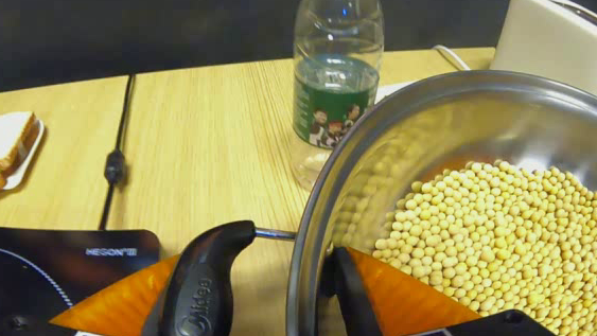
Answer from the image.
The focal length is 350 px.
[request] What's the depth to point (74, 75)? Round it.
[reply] ~46 cm
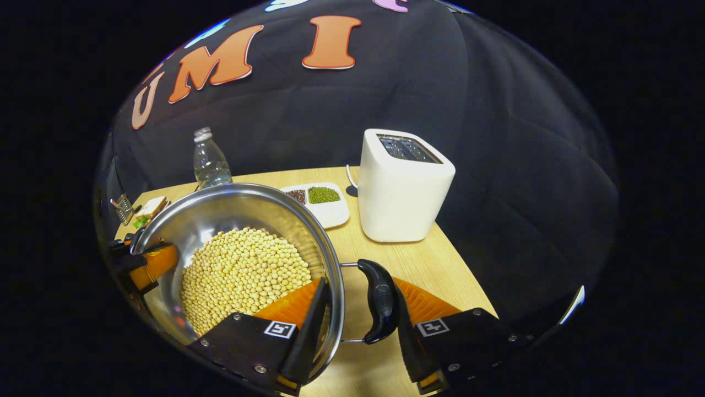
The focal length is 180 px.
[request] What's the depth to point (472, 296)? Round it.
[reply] ~17 cm
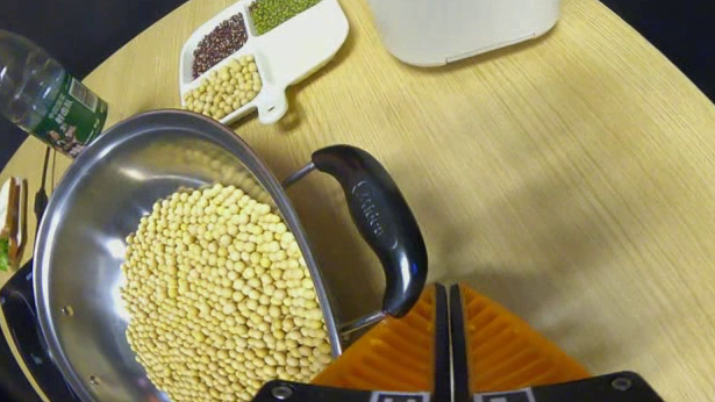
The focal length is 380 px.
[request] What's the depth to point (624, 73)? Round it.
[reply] ~15 cm
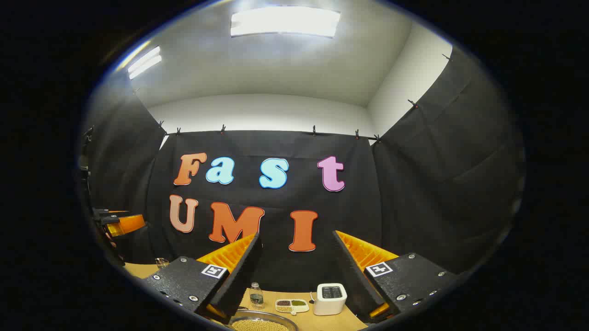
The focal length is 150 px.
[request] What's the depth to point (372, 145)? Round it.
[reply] ~123 cm
